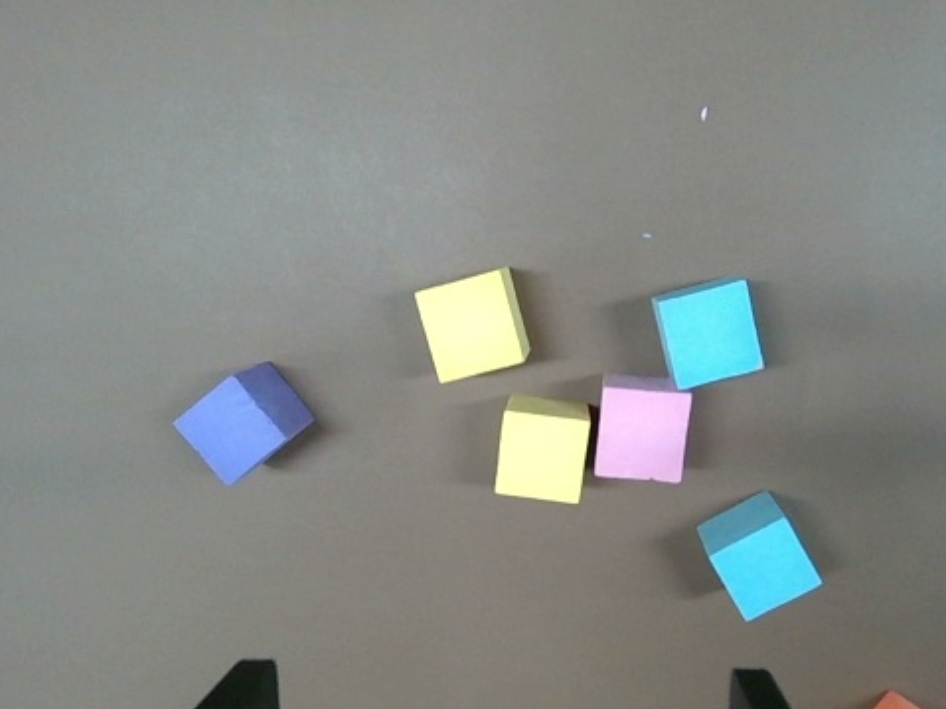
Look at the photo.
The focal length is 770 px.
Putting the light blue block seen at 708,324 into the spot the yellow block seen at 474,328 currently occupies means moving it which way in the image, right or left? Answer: Left.
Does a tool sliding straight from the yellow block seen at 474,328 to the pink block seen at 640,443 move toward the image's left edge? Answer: No.
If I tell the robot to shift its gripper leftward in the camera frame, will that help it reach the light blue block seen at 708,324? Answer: No.
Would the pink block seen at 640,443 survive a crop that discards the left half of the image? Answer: Yes.
